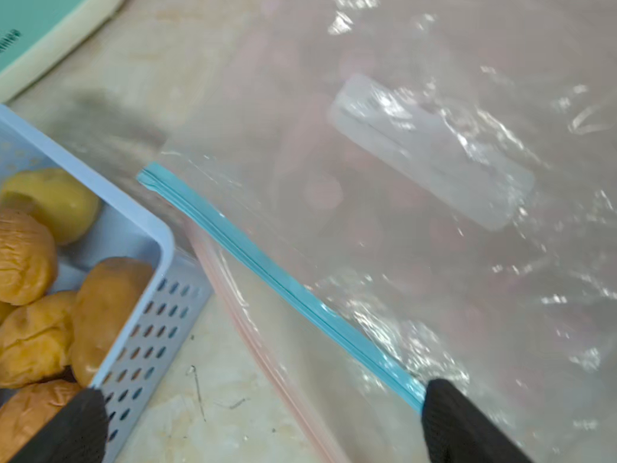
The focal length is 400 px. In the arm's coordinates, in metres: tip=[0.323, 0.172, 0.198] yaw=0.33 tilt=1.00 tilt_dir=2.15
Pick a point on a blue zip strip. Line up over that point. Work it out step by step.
Blue zip strip: at (372, 355)
Spot straight below the gripper: (373, 409)
Offset right in the picture: about 0.003 m
Offset up in the picture: about 0.027 m
Picture right, in the arm's axes = (cos(yaw), sin(yaw)) = (cos(0.33), sin(0.33)) = (0.946, 0.324)
Picture up, in the arm's axes = (-sin(yaw), cos(yaw)) = (-0.324, 0.946)
Move = offset right * picture right + offset up * picture up = 0.003 * (0.946, 0.324) + 0.027 * (-0.324, 0.946) = (-0.006, 0.027) m
Target = tip + move = (0.323, 0.172) + (-0.006, 0.027) = (0.317, 0.199) m
Distance to move = sqrt((-0.006)^2 + 0.027^2) = 0.028 m
Already lined up (within 0.02 m)? 0.028 >= 0.02, so no
